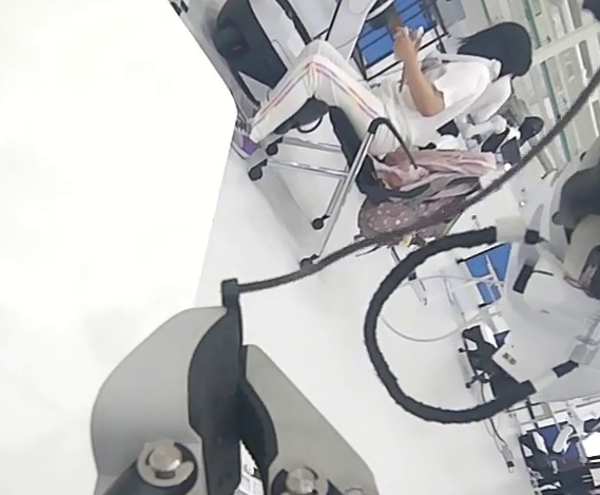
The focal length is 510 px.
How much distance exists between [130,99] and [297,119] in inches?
79.95

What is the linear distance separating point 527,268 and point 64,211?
250 mm

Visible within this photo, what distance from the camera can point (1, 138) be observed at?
27.9 centimetres

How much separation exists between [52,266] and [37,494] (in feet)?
0.410

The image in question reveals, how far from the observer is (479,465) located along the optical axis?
3.774 meters

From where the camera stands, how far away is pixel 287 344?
2.184 m

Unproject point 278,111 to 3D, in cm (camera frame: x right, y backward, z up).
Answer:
(-9.6, -231.3, 57.3)

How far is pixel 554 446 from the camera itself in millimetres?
5032

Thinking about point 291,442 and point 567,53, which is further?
point 567,53

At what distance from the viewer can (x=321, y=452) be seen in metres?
0.090

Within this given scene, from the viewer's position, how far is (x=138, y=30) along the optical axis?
496 mm

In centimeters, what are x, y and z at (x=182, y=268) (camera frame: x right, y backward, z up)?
(-9.0, -38.9, -1.6)

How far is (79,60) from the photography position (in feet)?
1.262

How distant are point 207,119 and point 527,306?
1.342 feet

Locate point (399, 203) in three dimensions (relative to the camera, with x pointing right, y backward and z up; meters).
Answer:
(0.455, -2.500, 0.194)

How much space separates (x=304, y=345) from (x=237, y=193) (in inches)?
29.48

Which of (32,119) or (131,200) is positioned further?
(131,200)

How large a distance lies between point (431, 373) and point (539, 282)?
12.961 ft

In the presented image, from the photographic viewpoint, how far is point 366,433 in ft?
8.164

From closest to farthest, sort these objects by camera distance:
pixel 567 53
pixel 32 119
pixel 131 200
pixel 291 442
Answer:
1. pixel 291 442
2. pixel 32 119
3. pixel 131 200
4. pixel 567 53

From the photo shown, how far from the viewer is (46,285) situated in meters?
0.260

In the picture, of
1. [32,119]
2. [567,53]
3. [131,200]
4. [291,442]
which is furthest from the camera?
[567,53]

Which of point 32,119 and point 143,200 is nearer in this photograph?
point 32,119
